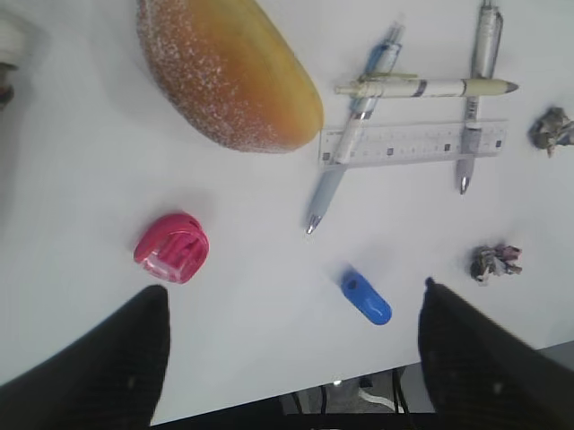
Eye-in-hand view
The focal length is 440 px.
- How far away from the viewer does point [88, 283] sit? Measure in mm.
- 266 millimeters
- Give me the difference in range between point [279, 255] and point [186, 98], the first being farther. Measure in mm.
- 122 millimeters
- What's the camera depth reading for point [353, 145]? Measure in mm.
- 290 millimeters
- How much further from the lens than point [83, 236] is point [355, 184]? Measure in mm.
- 63 millimeters
